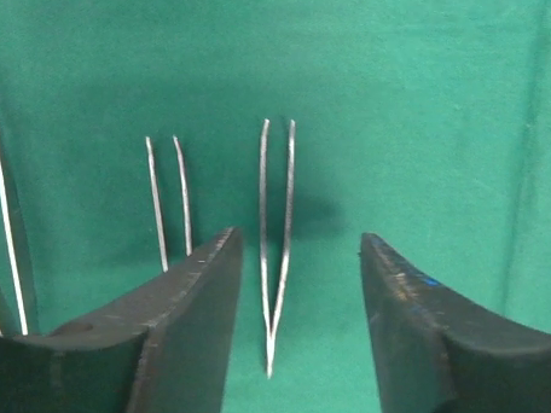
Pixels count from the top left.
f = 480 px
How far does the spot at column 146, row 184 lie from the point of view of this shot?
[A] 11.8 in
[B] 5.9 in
[B]

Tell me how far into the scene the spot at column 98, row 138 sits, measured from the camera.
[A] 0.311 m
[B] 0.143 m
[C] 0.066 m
[B]

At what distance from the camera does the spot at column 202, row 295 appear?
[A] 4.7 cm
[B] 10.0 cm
[B]

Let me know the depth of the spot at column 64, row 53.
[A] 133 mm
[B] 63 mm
[A]

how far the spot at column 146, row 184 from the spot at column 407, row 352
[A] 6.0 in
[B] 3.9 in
[B]

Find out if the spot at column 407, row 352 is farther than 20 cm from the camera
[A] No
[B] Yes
[A]

